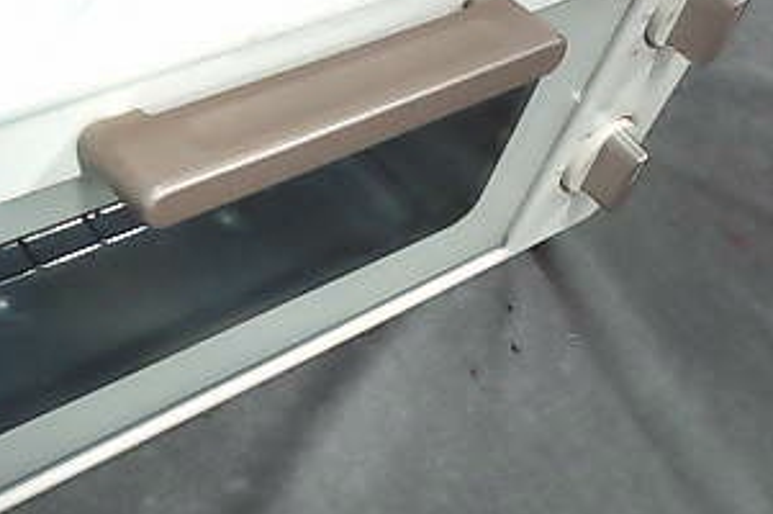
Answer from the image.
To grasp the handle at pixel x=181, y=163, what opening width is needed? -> 25 mm
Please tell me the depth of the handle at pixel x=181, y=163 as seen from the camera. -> 262 mm
